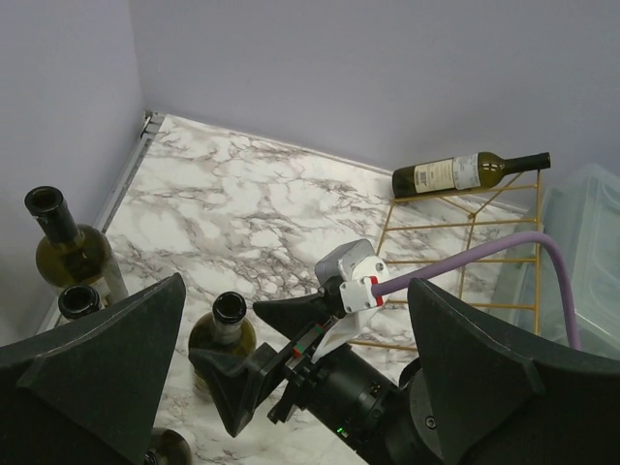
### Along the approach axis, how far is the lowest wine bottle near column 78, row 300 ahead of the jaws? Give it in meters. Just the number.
0.073

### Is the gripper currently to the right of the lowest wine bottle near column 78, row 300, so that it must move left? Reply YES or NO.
YES

